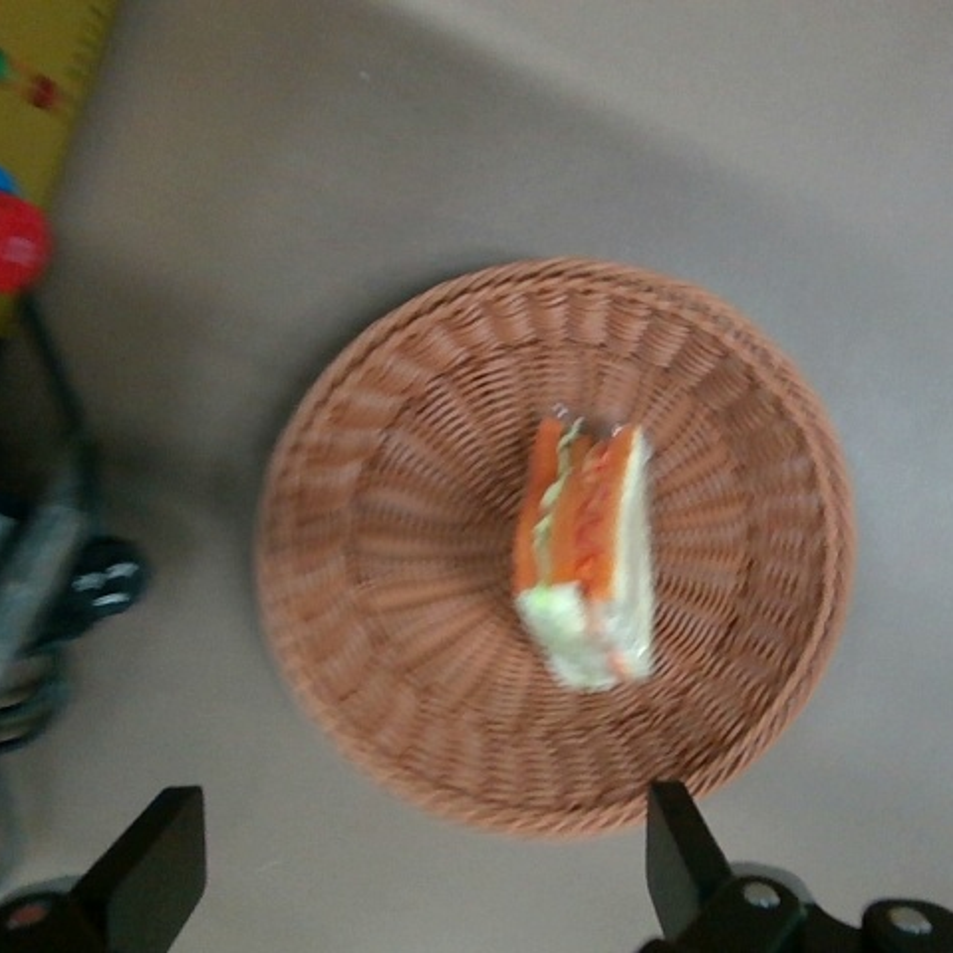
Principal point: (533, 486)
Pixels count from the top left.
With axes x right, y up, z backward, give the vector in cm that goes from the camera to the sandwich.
(2.0, -2.8, -30.4)

